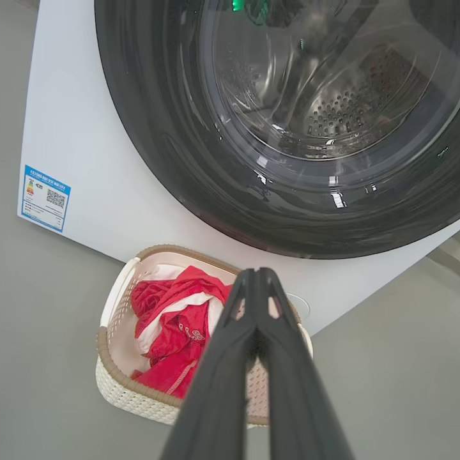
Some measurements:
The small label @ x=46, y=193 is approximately 0.071 m in width.
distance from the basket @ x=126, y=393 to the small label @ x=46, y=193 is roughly 0.337 m
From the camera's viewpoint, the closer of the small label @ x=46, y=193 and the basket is the basket.
